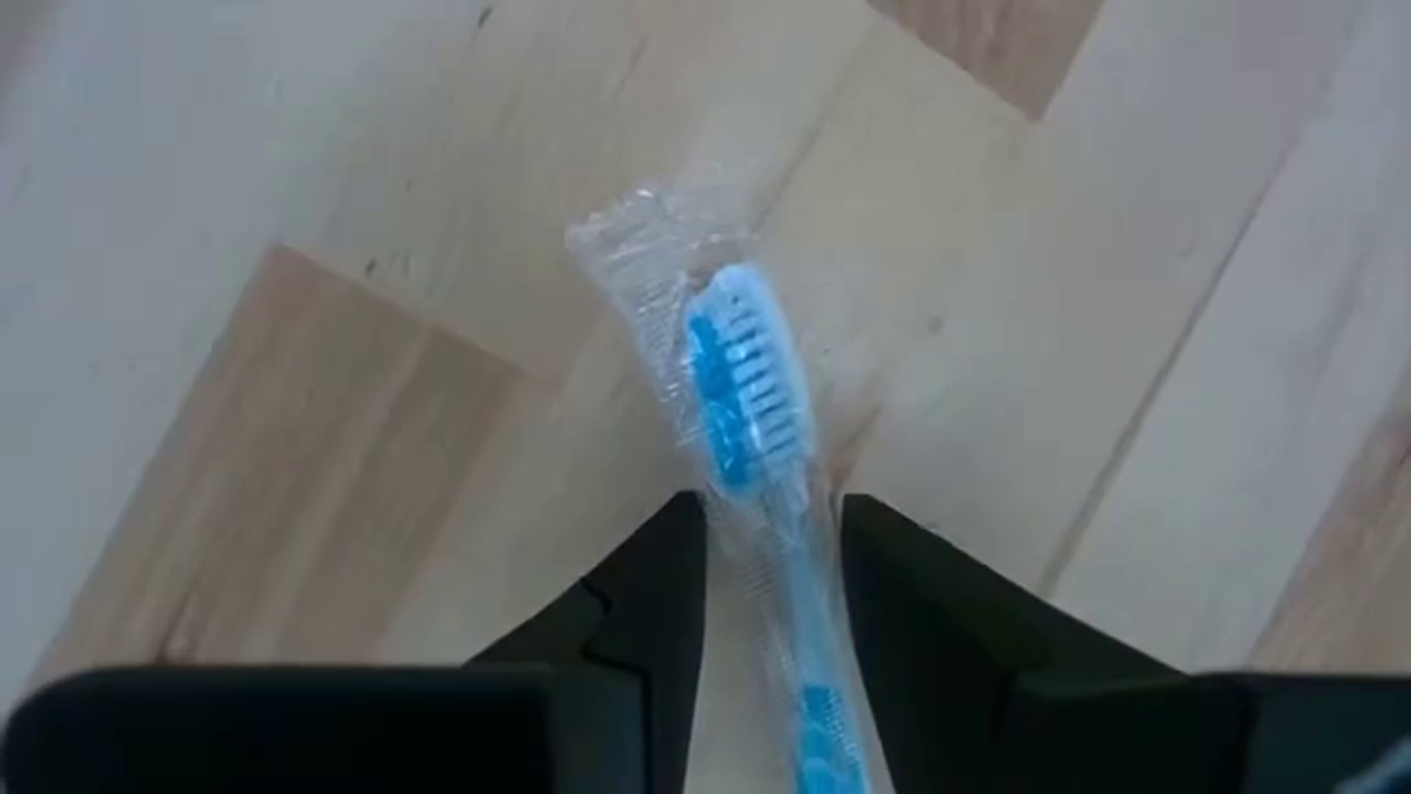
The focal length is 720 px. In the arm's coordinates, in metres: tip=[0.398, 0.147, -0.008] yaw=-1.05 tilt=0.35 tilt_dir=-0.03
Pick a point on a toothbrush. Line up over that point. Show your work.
Toothbrush: pixel (741, 360)
Where the gripper would land: (774, 521)
Error right in the image: about -0.006 m
Error up in the image: about 0.024 m
Image right, in the arm's axes = (cos(yaw), sin(yaw)) = (cos(-1.05), sin(-1.05)) = (0.498, -0.867)
Image up, in the arm's axes = (-sin(yaw), cos(yaw)) = (0.867, 0.498)
Move = error right * image right + error up * image up = -0.006 * (0.498, -0.867) + 0.024 * (0.867, 0.498) = (0.018, 0.017) m
Goal = tip + move = (0.398, 0.147) + (0.018, 0.017) = (0.416, 0.164) m
Length of the move = sqrt(0.018^2 + 0.017^2) = 0.025 m
Lined up before the move (within 0.02 m)? 0.025 >= 0.02, so no
